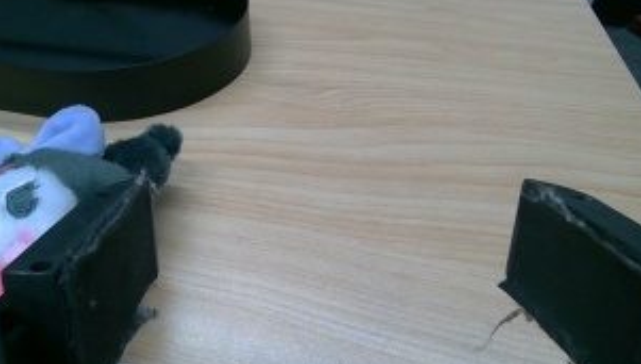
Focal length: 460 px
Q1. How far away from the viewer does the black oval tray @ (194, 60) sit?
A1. roughly 23.4 centimeters

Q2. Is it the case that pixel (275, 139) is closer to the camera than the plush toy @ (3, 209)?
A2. no

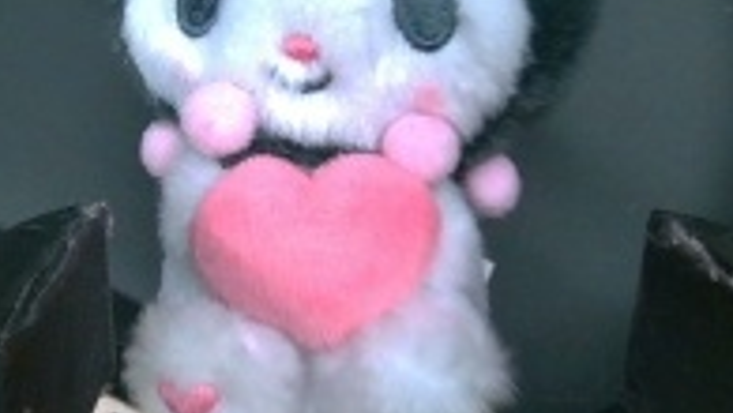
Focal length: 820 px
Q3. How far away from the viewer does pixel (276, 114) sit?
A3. roughly 10.9 centimeters

